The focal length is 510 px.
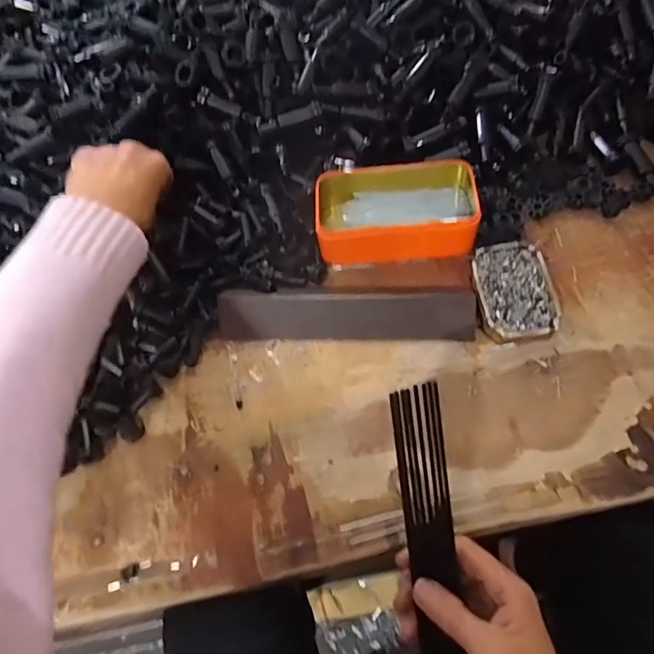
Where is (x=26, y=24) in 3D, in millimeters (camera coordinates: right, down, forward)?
(-373, -378, 614)

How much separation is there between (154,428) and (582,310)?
14.45 inches

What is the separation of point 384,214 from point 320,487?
0.26m

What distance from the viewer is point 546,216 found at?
0.46 meters

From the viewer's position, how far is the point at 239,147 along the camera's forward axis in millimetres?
501

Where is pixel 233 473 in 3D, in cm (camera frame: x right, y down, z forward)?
(-7.0, 10.9, 39.6)

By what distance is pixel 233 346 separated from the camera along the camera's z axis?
44.5cm

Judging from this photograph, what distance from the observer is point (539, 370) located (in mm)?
405

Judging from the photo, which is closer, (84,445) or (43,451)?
(43,451)

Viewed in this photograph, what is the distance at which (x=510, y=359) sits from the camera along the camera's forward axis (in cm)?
41.3

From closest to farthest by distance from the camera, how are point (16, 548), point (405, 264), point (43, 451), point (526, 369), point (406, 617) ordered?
point (16, 548)
point (43, 451)
point (406, 617)
point (526, 369)
point (405, 264)

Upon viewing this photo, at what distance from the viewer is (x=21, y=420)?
0.26m

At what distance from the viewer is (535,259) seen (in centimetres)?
42.2

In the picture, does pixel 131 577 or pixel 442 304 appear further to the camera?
pixel 442 304

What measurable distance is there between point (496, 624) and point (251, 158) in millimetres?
438

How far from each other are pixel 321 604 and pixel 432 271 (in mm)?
785

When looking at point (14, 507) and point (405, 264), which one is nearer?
point (14, 507)

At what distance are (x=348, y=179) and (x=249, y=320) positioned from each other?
0.17m

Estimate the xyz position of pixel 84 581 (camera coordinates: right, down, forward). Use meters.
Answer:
(-0.168, 0.175, 0.374)

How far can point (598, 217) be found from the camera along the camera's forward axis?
1.474 feet

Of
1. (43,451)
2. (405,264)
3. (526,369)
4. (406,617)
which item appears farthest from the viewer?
(405,264)

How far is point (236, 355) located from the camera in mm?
440

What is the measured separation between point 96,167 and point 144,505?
260mm
